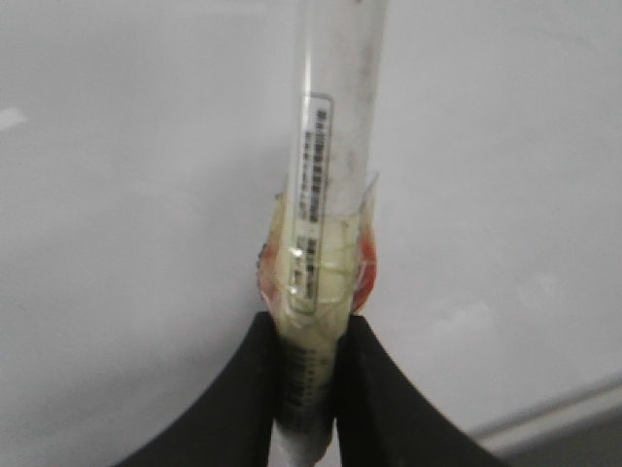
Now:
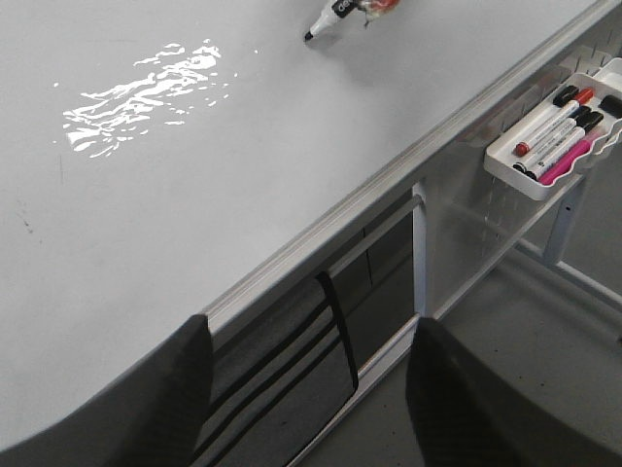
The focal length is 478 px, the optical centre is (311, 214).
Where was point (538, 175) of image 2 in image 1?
out of view
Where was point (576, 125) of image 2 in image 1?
out of view
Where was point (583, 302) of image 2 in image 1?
out of view
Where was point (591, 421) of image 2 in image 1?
out of view
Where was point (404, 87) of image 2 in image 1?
out of view
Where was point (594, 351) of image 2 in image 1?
out of view
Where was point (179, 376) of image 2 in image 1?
on the gripper
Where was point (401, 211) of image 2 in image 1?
out of view
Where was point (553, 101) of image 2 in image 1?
out of view
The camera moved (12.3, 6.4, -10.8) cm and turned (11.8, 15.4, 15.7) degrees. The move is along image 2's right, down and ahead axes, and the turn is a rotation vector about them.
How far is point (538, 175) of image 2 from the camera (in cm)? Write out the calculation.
Match in image 1: out of view, so can't triangulate
Depth ≈ 54.0 cm
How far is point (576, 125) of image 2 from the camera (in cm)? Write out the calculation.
Match in image 1: out of view, so can't triangulate
Depth ≈ 58.4 cm
